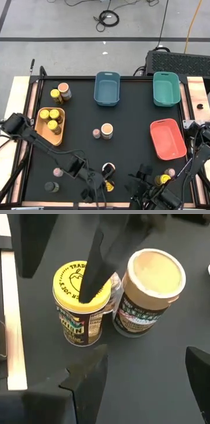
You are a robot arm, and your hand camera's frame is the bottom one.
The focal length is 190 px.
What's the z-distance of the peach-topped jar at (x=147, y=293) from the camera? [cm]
About 16.9 cm from the camera.
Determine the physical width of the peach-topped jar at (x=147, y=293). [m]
Just about 0.052 m.
